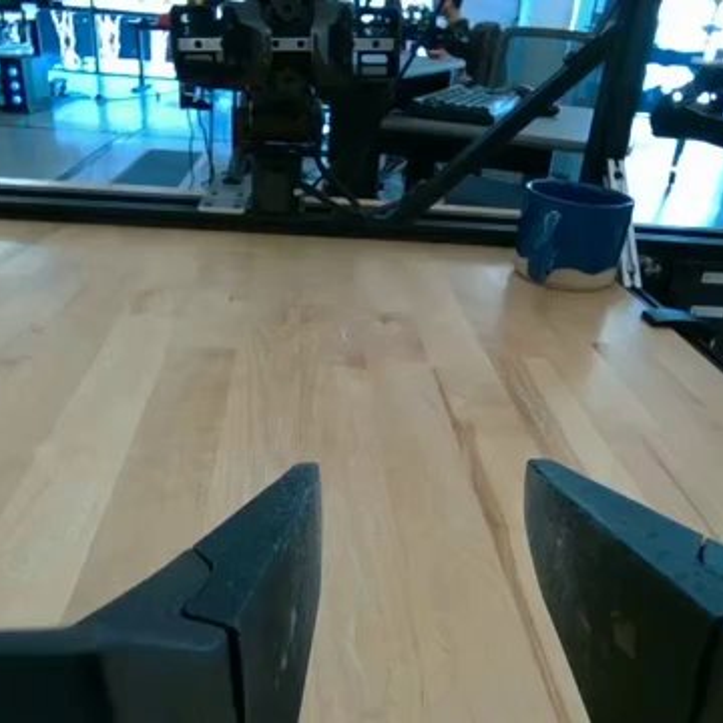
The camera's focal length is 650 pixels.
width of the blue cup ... 10 cm
